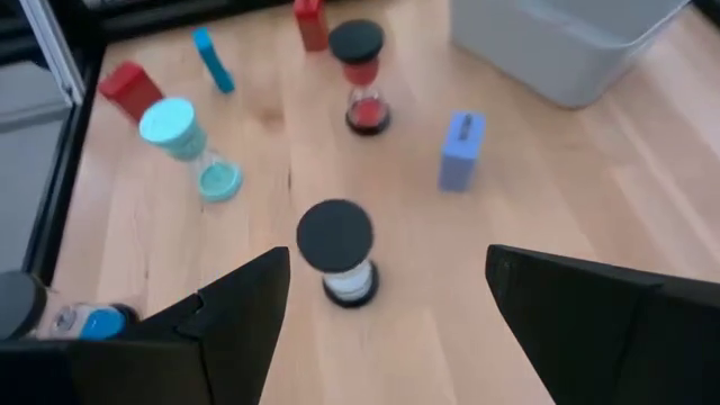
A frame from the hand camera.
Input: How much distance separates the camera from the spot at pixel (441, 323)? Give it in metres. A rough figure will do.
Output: 0.28
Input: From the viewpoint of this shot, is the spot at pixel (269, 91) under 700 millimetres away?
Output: Yes.
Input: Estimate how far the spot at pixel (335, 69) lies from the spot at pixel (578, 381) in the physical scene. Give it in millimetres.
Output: 410
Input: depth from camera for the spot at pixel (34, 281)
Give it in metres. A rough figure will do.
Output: 0.23
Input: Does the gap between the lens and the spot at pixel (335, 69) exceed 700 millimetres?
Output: No.
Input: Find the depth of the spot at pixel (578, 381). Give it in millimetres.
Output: 71
